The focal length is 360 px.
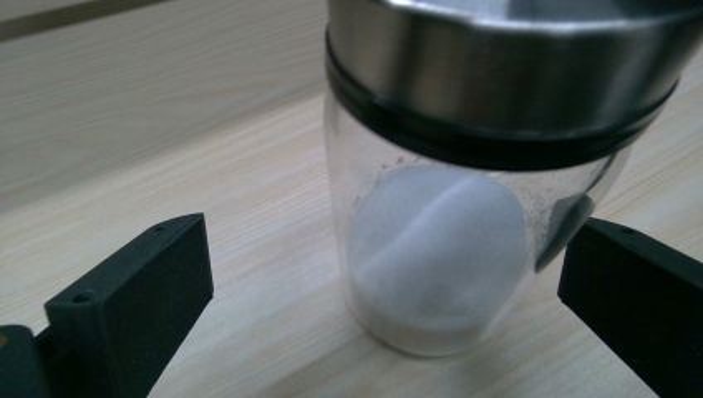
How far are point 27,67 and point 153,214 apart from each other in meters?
0.188

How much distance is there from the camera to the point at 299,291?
14.8cm

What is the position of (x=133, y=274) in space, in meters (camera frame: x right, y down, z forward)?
(-0.039, 0.013, 0.064)

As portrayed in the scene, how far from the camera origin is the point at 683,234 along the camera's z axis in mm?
157

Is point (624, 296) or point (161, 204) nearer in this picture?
point (624, 296)

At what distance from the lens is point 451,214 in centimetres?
7.2

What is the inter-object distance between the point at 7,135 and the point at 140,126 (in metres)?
0.078

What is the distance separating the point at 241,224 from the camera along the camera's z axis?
0.169 meters

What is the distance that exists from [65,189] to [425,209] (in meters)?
0.197

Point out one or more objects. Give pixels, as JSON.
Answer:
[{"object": "steel lid", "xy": [499, 77]}]

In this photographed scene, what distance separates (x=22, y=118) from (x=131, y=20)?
0.125m

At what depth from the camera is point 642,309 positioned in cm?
7.3

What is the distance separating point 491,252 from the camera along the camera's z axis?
0.080m

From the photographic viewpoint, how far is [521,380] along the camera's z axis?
0.125 metres

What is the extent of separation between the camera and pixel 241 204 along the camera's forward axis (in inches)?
6.94

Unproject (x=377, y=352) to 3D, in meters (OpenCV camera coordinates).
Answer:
(0.009, 0.057, 0.133)

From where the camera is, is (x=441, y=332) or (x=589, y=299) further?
(x=441, y=332)

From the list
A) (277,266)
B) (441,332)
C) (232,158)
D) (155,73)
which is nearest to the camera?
(441,332)
